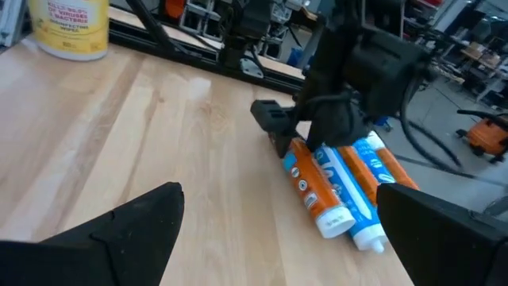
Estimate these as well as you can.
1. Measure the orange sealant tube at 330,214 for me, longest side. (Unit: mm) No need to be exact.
146
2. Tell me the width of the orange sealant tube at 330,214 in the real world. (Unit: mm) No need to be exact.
45
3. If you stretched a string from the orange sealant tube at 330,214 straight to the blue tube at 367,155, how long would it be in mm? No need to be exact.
188
